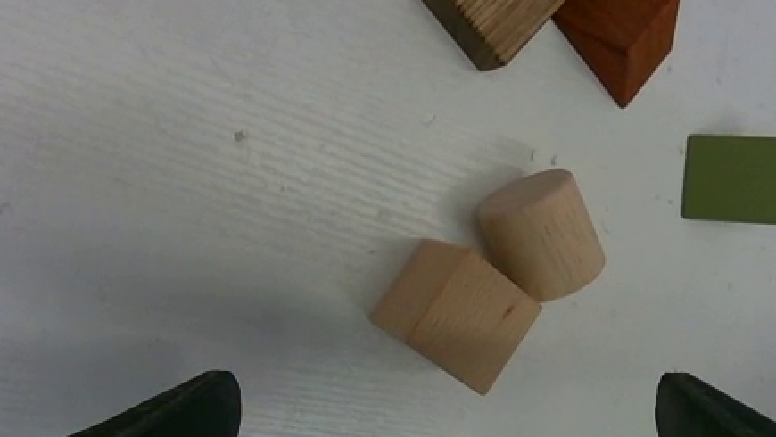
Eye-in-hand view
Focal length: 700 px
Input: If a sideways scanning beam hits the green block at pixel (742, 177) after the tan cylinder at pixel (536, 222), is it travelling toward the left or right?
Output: right
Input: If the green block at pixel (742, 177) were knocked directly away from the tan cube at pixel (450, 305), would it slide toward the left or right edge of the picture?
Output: right
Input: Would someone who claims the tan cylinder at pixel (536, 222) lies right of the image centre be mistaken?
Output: no
